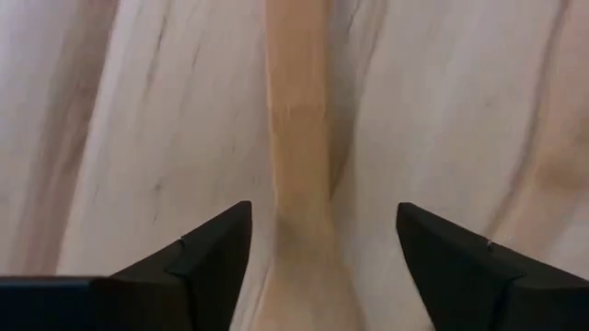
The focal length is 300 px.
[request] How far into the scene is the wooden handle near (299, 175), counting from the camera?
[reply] Around 12.1 cm
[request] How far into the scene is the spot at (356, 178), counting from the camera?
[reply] Around 12.6 cm
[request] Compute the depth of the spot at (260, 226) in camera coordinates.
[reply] Around 12.6 cm
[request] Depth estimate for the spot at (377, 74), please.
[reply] Around 12.1 cm
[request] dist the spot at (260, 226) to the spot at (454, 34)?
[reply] Around 11.3 cm
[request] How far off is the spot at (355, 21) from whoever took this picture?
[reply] Around 11.8 cm
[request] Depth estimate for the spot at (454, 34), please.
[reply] Around 12.1 cm
